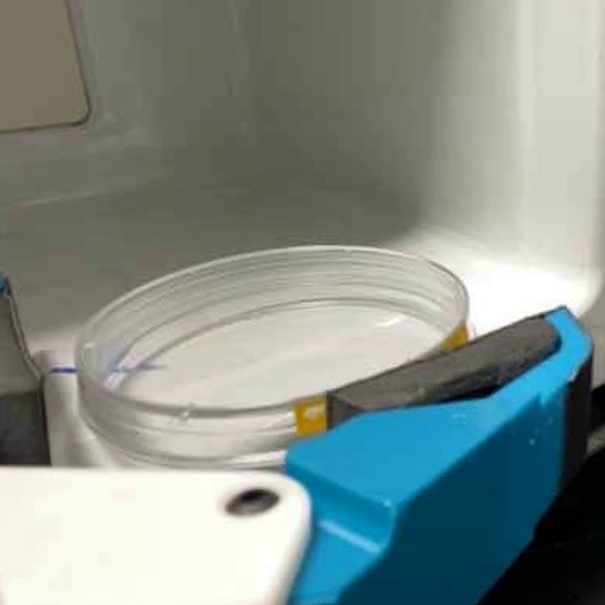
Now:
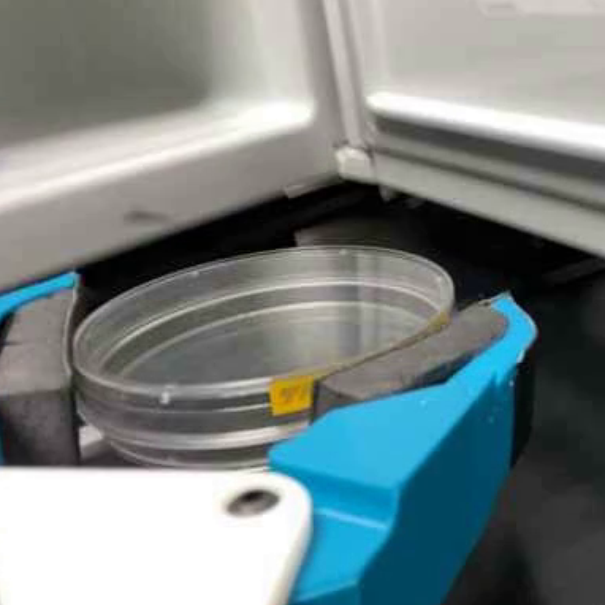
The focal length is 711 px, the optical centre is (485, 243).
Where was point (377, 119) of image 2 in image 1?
out of view
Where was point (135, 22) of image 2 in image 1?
[329, 107]
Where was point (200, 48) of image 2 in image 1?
[418, 158]
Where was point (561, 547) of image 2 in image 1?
out of view
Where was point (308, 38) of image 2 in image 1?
out of view
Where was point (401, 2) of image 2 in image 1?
out of view
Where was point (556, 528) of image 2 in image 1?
out of view
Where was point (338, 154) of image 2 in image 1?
out of view
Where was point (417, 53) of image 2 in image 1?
out of view
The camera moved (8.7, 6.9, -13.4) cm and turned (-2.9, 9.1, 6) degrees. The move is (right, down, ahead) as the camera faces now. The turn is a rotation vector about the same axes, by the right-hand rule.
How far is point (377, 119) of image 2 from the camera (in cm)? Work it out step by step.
Match in image 1: out of view, so can't triangulate
Depth ≈ 33.9 cm
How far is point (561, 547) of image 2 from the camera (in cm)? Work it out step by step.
Match in image 1: out of view, so can't triangulate
Depth ≈ 18.8 cm
